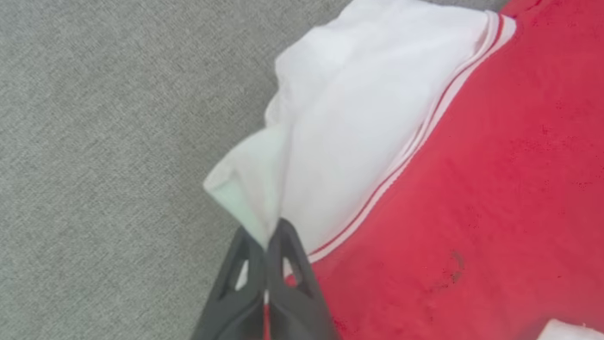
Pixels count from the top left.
As seen in the photo, which lies farther from the camera: the spot at (574, 142) or the spot at (67, 311)? Answer: spot at (574, 142)
Depth to the spot at (206, 52), please. In centimeters, please. Just the number. Answer: 21.8
Would you say the spot at (58, 65) lies more than 40 cm from where the camera is? Answer yes or no. Answer: No
Please give distance of the spot at (206, 52) from the spot at (574, 142). In centimeters, please. Just the number. Answer: 19.7
What's the distance from my viewpoint to the spot at (158, 304)? In centimeters, please. Just the number. Answer: 19.6
How far does the spot at (103, 27) lie from the point of view of this shot? In centimeters, please. Just the number. Answer: 21.9
Work out how far the spot at (96, 74) is from the camera's viewpoint. In centimeters, please. Just the number. Answer: 21.4
